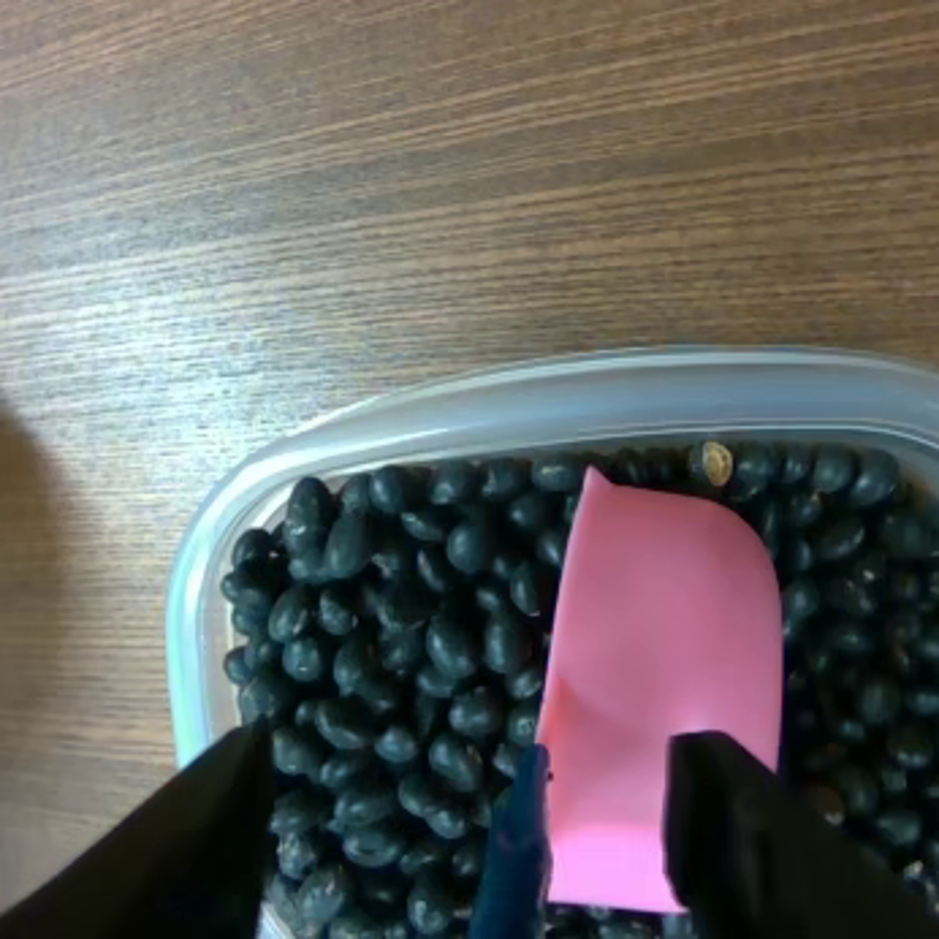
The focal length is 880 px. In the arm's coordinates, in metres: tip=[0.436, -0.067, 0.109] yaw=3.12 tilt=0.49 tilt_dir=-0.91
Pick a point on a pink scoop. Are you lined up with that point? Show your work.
Pink scoop: pixel (663, 668)
Going straight down, the gripper lands at: (567, 667)
Offset right in the picture ≈ 0.013 m
Offset up in the picture ≈ -0.001 m
Picture right, in the arm's axes = (cos(yaw), sin(yaw)) = (cos(3.12), sin(3.12)) = (-1.000, 0.022)
Picture up, in the arm's axes = (-sin(yaw), cos(yaw)) = (-0.022, -1.000)
Move = offset right × picture right + offset up × picture up = 0.013 × (-1.000, 0.022) + (-0.001) × (-0.022, -1.000) = (-0.013, 0.001) m
Target = tip + move = (0.436, -0.067) + (-0.013, 0.001) = (0.423, -0.066) m
Length of the move = √((-0.013)² + 0.001²) = 0.013 m
Lined up (within 0.02 m)? 0.013 < 0.02, so yes
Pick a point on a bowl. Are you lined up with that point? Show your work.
Bowl: pixel (565, 400)
Going straight down, the gripper lands at: (567, 667)
Offset right in the picture ≈ -0.004 m
Offset up in the picture ≈ 0.040 m
Picture right, in the arm's axes = (cos(yaw), sin(yaw)) = (cos(3.12), sin(3.12)) = (-1.000, 0.022)
Picture up, in the arm's axes = (-sin(yaw), cos(yaw)) = (-0.022, -1.000)
Move = offset right × picture right + offset up × picture up = -0.004 × (-1.000, 0.022) + 0.040 × (-0.022, -1.000) = (0.003, -0.040) m
Target = tip + move = (0.436, -0.067) + (0.003, -0.040) = (0.439, -0.107) m
Length of the move = √(0.003² + (-0.040)²) = 0.040 m
Lined up (within 0.02 m)? 0.040 ≥ 0.02, so no
